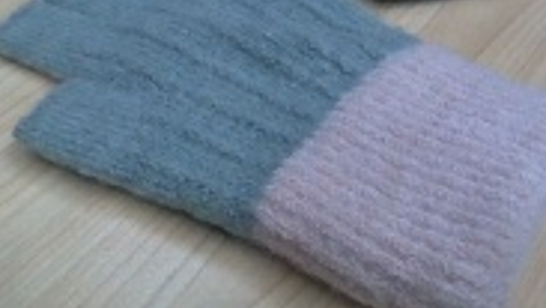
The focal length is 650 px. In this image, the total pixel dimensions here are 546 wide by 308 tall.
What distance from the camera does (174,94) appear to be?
6.67 inches

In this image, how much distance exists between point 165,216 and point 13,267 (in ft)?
0.12

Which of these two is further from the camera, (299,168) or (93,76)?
(93,76)

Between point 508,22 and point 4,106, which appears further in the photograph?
point 508,22

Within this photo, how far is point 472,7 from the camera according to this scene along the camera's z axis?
0.23 metres

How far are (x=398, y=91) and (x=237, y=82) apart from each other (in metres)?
0.04

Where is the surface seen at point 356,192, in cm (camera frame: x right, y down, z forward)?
(1.8, 0.8, 14.5)

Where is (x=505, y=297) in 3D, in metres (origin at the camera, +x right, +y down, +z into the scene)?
(0.044, 0.028, 0.133)

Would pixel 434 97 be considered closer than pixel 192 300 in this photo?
No

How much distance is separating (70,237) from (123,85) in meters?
0.05

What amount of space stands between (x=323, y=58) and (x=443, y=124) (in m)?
0.04

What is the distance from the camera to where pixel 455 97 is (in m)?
0.17

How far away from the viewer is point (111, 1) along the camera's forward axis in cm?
19.7

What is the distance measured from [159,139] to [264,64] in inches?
1.55

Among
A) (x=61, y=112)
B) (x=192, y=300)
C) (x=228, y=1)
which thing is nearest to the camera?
(x=192, y=300)

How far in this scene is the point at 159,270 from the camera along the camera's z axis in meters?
0.14

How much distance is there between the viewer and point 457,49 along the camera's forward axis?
8.42 inches

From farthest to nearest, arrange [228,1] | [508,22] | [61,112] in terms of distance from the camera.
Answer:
[508,22] → [228,1] → [61,112]

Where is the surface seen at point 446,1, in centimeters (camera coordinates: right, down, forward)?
(6.0, -5.4, 23.3)

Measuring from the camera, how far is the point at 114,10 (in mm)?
194

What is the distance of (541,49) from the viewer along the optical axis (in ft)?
0.72

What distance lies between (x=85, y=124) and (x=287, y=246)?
0.198 ft

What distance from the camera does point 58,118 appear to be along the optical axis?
0.16 m
